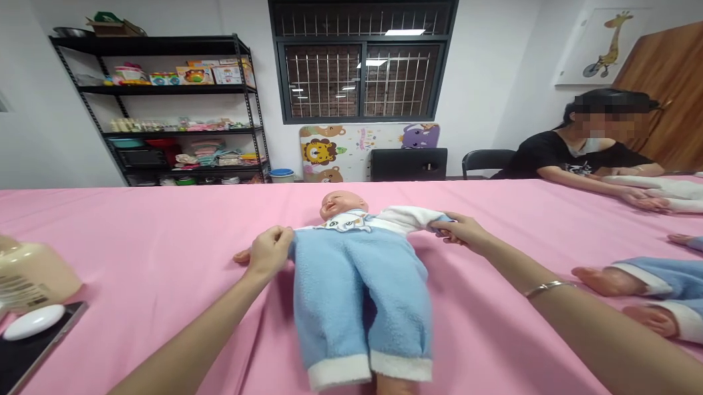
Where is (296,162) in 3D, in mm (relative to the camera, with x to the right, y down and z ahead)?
(-620, -517, 2282)

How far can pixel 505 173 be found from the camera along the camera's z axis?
1.428 metres

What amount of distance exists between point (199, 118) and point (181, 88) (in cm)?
36.9

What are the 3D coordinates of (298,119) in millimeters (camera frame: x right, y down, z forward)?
(-573, -1124, 2161)

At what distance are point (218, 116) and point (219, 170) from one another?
2.475 ft

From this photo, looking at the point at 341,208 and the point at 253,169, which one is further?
the point at 253,169

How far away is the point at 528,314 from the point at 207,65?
2.565 m

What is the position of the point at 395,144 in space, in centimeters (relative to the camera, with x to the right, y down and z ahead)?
(48.5, -80.0, 240.6)

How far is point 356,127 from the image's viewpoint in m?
2.203

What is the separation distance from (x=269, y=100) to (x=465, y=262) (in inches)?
92.15

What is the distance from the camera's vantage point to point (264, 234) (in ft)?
1.101

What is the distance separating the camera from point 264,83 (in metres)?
1.900

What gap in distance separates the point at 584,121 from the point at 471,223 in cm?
113.6

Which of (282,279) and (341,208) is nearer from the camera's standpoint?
(282,279)

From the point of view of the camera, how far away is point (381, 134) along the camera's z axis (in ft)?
7.666

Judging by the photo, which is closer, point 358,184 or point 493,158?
point 358,184

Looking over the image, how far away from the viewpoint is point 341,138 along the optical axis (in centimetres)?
219.5

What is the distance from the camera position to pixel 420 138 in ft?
8.125

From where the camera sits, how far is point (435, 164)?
2641 millimetres

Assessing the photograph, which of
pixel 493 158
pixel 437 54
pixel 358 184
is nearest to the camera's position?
pixel 358 184

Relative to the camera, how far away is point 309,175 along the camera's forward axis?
2.422 metres

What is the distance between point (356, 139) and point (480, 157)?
1205mm

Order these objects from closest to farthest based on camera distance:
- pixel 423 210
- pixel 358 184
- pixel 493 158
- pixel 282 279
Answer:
pixel 282 279 → pixel 423 210 → pixel 358 184 → pixel 493 158
